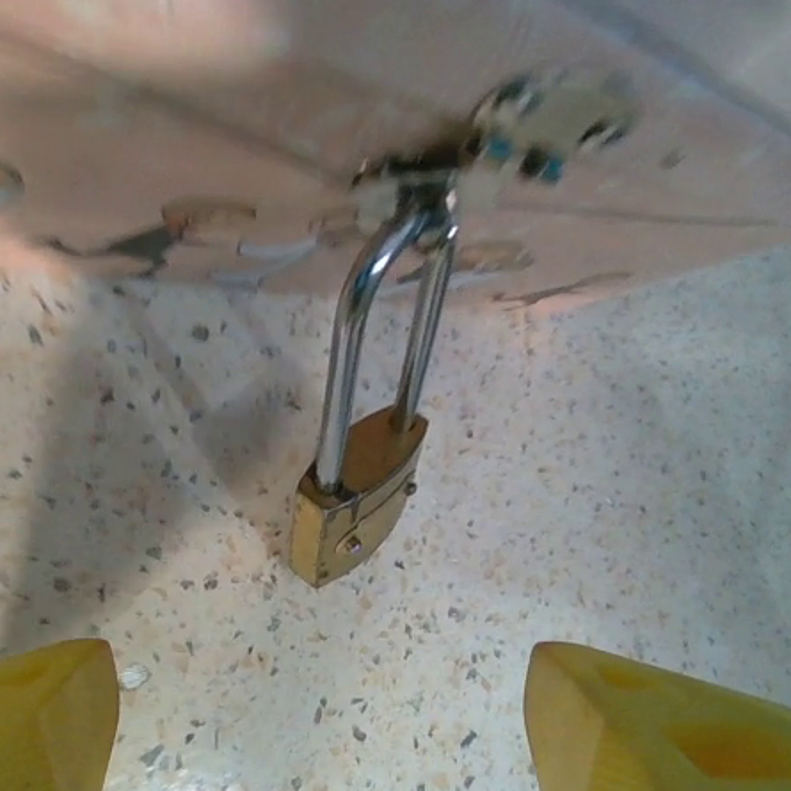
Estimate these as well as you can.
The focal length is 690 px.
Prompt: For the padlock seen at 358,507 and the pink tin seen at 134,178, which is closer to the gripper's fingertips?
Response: padlock

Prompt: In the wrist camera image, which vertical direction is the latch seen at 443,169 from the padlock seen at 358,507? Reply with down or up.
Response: up

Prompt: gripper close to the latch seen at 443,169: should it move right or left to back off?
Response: left

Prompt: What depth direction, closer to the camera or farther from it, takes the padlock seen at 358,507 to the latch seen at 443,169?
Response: closer

